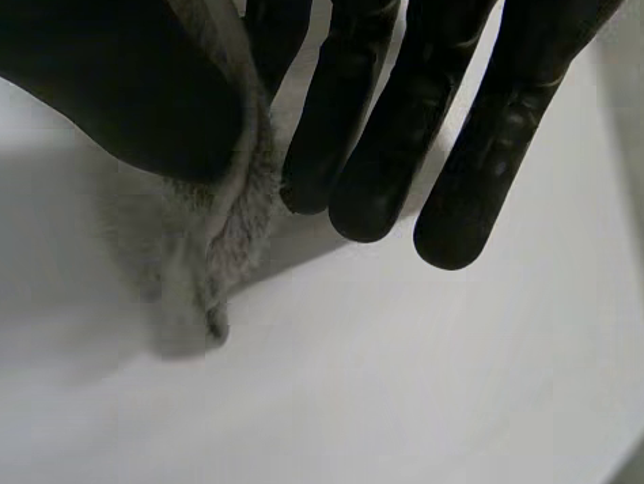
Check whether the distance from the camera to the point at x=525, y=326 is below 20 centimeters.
no
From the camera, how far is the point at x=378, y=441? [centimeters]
33.1 centimeters
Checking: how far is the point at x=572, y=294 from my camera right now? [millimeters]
532 millimeters
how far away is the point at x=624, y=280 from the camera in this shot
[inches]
24.7 inches
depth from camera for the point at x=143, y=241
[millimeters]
237 millimeters
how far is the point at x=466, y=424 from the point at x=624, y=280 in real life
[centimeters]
34.5 centimeters
